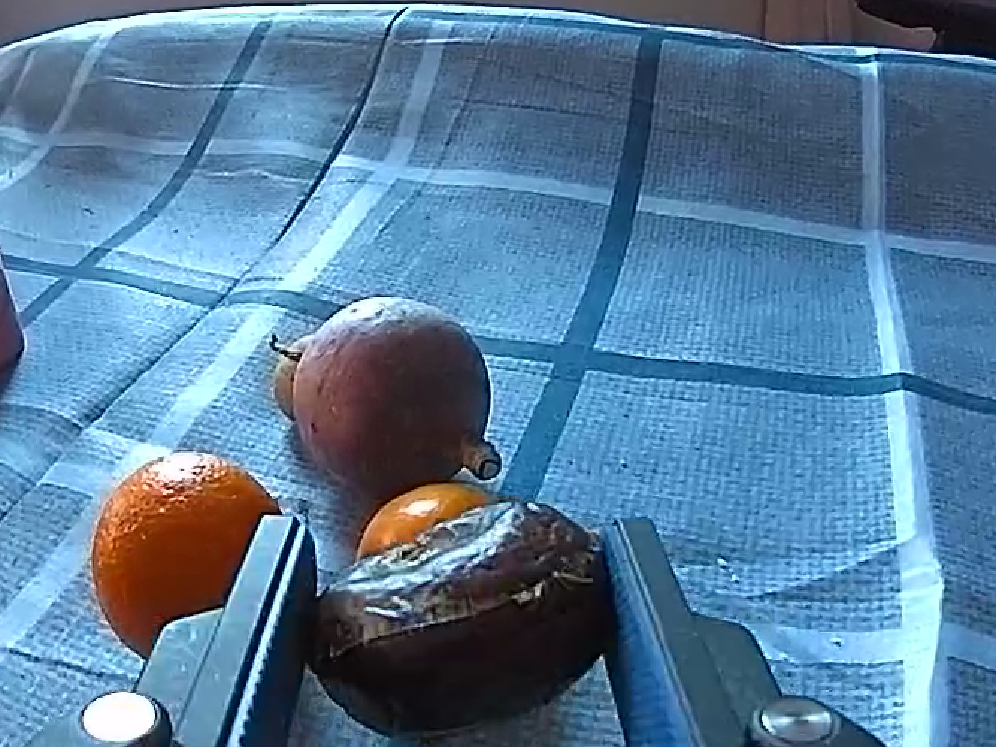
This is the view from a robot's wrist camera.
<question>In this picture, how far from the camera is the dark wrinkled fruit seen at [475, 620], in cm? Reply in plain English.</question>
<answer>Around 9.7 cm.</answer>
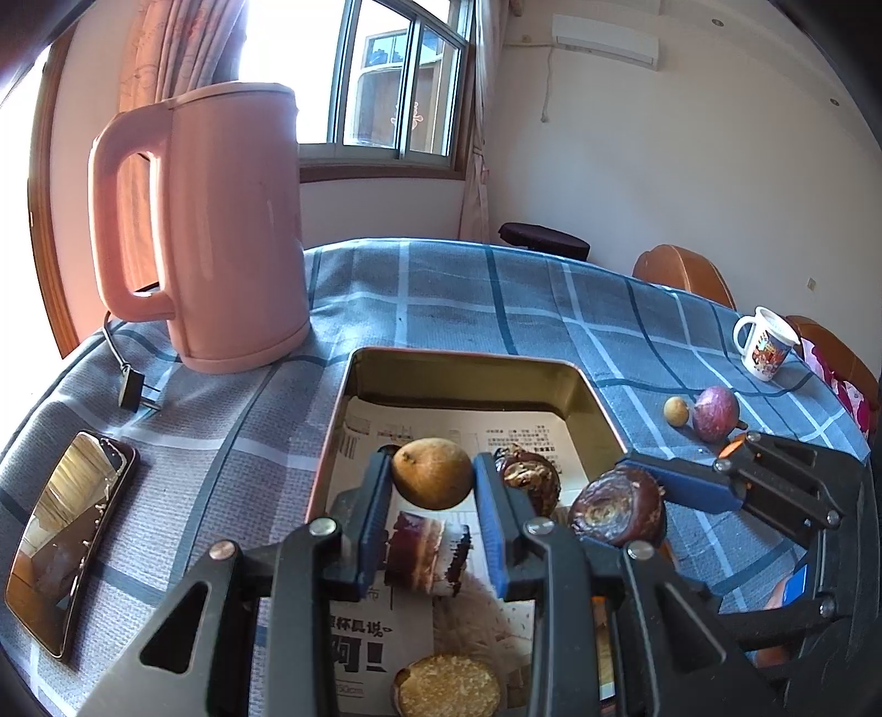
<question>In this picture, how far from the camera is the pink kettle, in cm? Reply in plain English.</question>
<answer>Around 15.3 cm.</answer>
